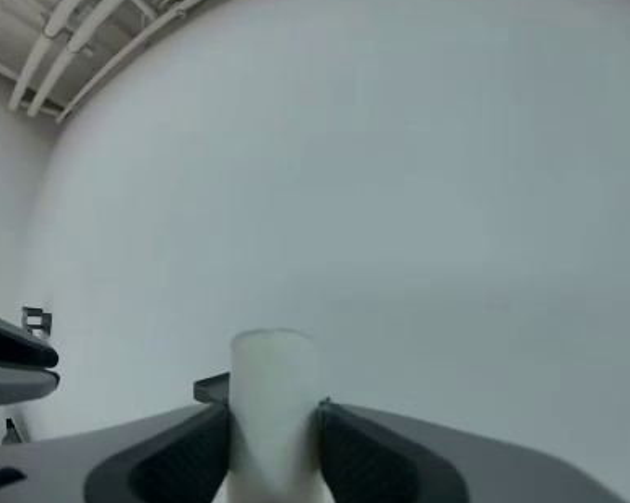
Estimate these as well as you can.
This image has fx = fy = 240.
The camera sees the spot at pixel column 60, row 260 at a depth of 66.6 centimeters.
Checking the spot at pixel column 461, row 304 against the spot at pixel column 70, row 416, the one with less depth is the spot at pixel column 461, row 304.
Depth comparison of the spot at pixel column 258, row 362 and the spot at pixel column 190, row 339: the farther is the spot at pixel column 190, row 339.
